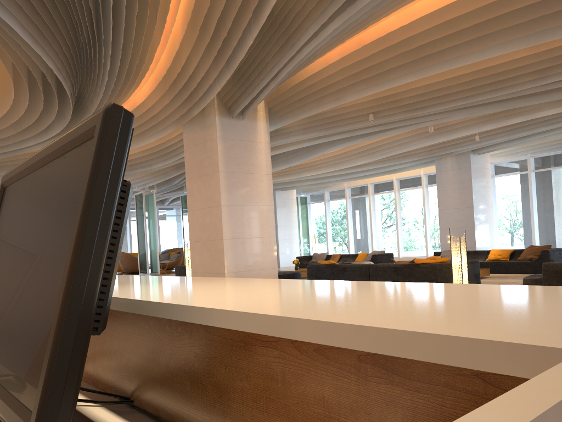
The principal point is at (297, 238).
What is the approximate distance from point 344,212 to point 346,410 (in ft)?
73.5

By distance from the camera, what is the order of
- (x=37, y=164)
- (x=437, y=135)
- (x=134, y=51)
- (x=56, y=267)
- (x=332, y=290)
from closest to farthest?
(x=56, y=267) → (x=332, y=290) → (x=37, y=164) → (x=134, y=51) → (x=437, y=135)

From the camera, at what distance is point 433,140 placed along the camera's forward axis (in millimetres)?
12897

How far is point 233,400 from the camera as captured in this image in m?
0.61

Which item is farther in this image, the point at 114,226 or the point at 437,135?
the point at 437,135

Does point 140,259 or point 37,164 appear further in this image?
point 140,259

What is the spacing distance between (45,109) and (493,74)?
8.19 m

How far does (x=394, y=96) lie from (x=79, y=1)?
19.1ft

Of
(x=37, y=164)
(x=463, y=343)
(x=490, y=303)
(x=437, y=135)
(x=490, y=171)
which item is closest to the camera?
(x=463, y=343)

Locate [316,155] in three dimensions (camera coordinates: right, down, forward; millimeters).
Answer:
(529, -2373, 13875)

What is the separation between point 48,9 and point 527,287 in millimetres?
6450

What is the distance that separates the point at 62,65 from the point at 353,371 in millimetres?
7385

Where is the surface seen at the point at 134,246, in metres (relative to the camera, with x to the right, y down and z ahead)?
(-8.59, 0.41, 25.64)

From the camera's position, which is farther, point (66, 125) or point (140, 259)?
point (140, 259)

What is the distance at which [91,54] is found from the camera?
6.48 meters

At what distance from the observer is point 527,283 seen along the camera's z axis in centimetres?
774

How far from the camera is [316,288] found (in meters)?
0.68

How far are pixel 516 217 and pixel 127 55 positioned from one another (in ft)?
46.8

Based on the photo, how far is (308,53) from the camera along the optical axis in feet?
21.4

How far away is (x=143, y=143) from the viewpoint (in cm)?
1096

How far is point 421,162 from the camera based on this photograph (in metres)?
17.2

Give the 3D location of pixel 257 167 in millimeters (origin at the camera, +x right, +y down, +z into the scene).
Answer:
(-799, -1408, 9552)

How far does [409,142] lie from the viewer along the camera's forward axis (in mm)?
13434
